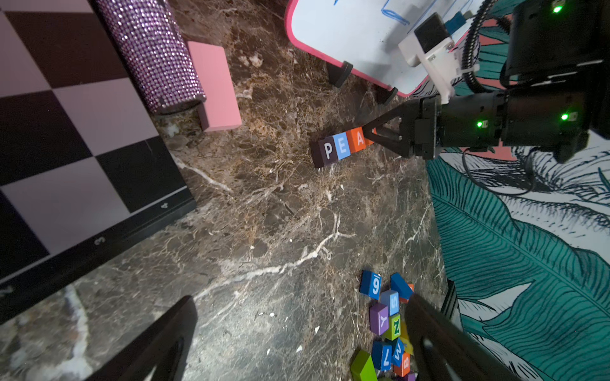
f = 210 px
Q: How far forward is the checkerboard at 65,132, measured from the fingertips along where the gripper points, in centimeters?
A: 3.8 centimeters
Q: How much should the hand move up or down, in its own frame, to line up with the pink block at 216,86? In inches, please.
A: up by 3.0 inches
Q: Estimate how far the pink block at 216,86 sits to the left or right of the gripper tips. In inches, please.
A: left by 2.6 inches
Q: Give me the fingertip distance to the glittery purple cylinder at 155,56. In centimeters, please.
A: 14.9 centimeters
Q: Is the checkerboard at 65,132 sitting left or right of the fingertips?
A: left
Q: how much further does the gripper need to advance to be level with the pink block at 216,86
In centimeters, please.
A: 12.0 centimeters
